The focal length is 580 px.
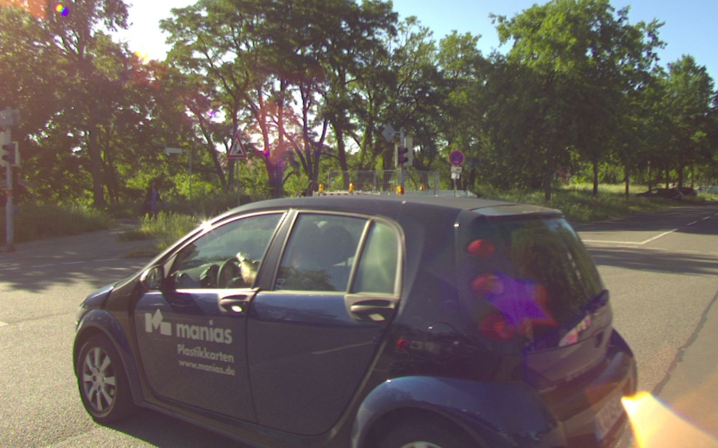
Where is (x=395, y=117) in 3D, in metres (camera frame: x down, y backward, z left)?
(-7.02, -39.31, -2.41)

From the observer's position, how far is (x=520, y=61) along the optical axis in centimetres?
3080

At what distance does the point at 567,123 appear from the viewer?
26.6m

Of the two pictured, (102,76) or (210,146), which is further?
(210,146)

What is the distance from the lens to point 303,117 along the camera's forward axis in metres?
42.1

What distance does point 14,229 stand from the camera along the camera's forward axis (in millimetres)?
16449

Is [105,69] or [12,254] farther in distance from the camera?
[105,69]

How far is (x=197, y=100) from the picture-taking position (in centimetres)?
3480

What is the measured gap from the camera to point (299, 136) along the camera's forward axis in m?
46.8

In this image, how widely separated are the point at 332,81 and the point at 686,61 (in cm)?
4967

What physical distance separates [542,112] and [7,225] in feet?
81.1

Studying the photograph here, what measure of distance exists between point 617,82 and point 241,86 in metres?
22.3

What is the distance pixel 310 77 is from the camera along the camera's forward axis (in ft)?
115

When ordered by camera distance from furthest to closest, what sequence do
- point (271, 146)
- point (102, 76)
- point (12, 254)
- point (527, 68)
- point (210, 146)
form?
point (271, 146)
point (210, 146)
point (527, 68)
point (102, 76)
point (12, 254)

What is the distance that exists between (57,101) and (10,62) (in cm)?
380

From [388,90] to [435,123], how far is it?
3924mm

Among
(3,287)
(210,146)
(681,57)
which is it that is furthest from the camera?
(681,57)

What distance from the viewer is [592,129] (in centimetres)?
2991

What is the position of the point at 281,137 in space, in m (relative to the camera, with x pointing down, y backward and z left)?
(-5.66, -38.58, 5.23)

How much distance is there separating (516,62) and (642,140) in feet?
44.9

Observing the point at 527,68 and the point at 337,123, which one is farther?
the point at 337,123

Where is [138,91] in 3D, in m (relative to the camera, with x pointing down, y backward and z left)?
(-6.53, -28.50, 11.14)

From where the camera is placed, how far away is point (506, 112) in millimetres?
31573
